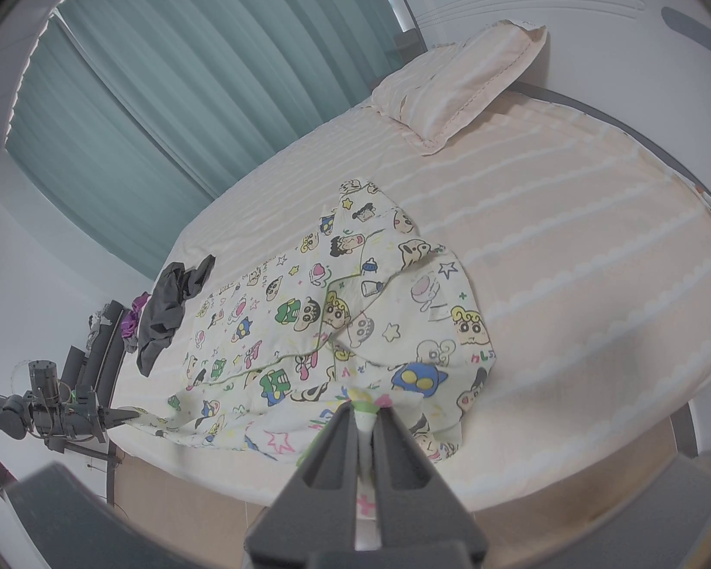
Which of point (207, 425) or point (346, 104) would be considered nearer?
point (207, 425)

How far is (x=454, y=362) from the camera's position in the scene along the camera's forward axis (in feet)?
0.678

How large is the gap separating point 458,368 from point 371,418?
0.157 metres

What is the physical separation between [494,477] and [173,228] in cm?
243.7

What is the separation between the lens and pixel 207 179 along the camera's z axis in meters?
1.428

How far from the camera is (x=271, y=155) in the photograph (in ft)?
4.584

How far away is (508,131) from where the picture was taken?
358 mm

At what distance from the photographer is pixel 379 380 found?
21.9cm

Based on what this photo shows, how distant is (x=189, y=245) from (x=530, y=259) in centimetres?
134.2

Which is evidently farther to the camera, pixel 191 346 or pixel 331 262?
pixel 191 346

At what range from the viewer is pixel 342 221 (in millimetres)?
403

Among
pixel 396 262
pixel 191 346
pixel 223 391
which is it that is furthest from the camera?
pixel 191 346

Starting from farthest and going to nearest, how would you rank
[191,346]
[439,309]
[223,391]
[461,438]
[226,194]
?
1. [226,194]
2. [191,346]
3. [223,391]
4. [439,309]
5. [461,438]

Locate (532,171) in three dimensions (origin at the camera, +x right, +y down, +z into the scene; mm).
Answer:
(286, -184, 281)

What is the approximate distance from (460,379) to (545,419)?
9.1 centimetres

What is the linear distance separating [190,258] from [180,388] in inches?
25.95

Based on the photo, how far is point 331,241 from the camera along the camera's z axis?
38.7cm

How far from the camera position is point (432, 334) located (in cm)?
23.1

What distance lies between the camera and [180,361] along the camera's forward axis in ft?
1.527

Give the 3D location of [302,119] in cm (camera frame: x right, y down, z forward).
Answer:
(-35.2, -108.3, 125.1)

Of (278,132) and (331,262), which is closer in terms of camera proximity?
(331,262)

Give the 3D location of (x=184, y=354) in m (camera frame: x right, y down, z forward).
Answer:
(-0.431, 0.175, 0.468)

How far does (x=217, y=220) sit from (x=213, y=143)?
0.797 meters
